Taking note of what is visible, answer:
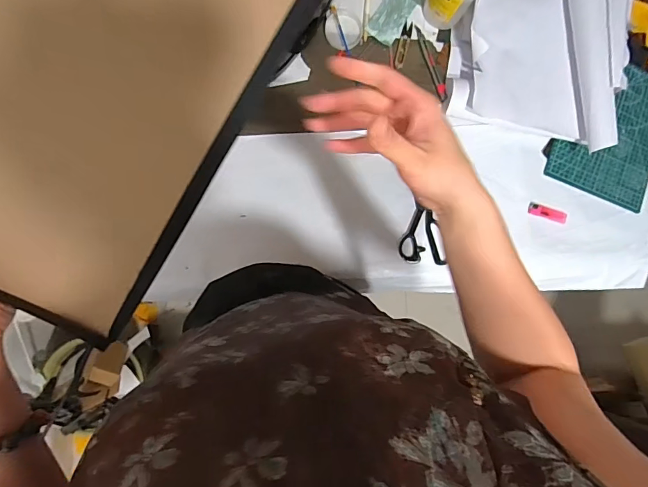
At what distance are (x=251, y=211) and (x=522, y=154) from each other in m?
0.539

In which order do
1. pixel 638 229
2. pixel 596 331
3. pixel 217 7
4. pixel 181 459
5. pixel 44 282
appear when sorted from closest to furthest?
1. pixel 181 459
2. pixel 217 7
3. pixel 44 282
4. pixel 638 229
5. pixel 596 331

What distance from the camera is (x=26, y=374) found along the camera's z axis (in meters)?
1.070

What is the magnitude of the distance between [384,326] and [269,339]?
0.301ft

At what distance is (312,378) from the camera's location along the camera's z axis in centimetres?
26.2

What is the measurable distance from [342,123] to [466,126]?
20.19 inches

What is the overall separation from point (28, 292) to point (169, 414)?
161 mm

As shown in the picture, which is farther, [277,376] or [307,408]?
[277,376]

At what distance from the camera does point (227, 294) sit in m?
0.580

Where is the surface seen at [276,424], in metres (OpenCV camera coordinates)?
(-0.027, 0.102, 0.235)

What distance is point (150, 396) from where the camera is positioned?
27.2 centimetres

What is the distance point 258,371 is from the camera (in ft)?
0.917

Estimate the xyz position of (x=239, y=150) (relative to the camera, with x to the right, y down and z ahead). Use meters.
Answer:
(-0.145, -0.159, 0.714)

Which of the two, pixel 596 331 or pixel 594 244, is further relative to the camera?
pixel 596 331

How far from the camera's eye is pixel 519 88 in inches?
32.26

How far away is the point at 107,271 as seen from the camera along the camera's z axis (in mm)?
318

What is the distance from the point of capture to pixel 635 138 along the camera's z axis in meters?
0.867

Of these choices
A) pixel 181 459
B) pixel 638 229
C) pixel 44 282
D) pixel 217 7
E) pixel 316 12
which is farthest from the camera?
pixel 638 229

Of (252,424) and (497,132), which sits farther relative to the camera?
(497,132)

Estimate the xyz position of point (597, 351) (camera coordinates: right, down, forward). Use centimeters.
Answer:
(97.0, 38.3, 147.3)

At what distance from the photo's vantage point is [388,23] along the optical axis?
815 mm

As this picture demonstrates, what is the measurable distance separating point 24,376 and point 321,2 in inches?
44.67

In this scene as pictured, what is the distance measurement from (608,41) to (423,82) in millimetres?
333
